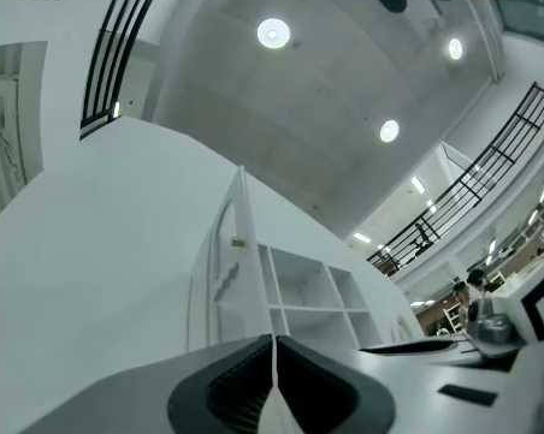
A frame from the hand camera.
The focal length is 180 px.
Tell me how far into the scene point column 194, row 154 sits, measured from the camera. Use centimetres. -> approximately 176 cm
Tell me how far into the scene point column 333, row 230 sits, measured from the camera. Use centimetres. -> approximately 583 cm
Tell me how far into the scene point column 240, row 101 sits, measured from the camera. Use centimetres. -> approximately 401 cm
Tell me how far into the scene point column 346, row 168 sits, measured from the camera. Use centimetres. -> approximately 538 cm
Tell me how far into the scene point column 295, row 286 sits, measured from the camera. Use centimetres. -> approximately 108 cm
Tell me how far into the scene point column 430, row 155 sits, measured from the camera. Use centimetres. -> approximately 408 cm
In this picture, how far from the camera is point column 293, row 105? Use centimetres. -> approximately 420 cm
